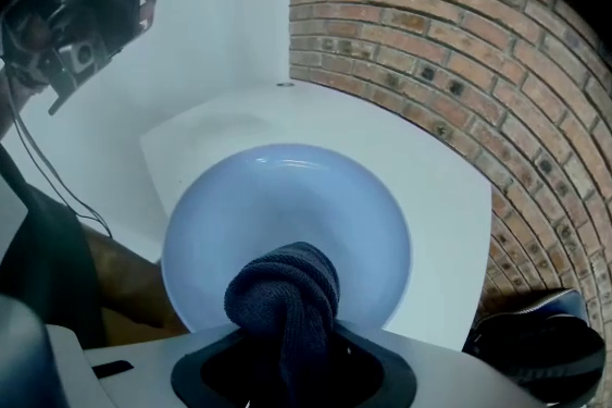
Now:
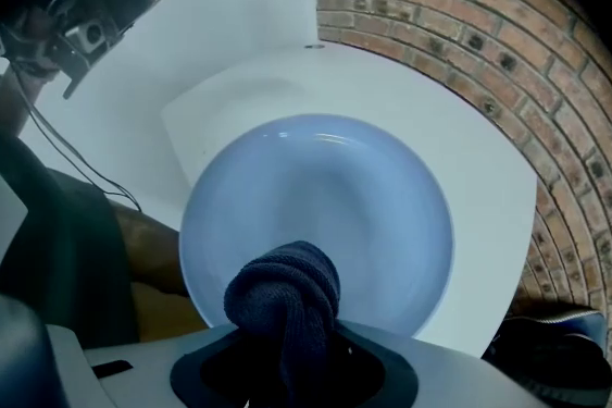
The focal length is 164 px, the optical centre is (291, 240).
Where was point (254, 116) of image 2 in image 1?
[229, 147]
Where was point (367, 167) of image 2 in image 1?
[331, 189]
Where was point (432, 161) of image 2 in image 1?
[389, 181]
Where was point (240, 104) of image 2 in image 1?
[216, 136]
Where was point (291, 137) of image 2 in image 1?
[265, 164]
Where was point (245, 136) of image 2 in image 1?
[220, 164]
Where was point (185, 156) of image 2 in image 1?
[161, 182]
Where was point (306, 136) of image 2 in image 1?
[275, 165]
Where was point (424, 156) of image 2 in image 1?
[382, 177]
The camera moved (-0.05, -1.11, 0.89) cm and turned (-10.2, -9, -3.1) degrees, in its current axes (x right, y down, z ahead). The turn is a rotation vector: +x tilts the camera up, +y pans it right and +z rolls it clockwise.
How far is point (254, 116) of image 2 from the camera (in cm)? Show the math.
Match in image 1: (229, 147)
Lens distortion: too large to triangulate
Estimated depth: about 22.5 cm
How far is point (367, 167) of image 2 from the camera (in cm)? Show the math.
Match in image 1: (331, 189)
Lens distortion: too large to triangulate
Estimated depth: about 15.7 cm
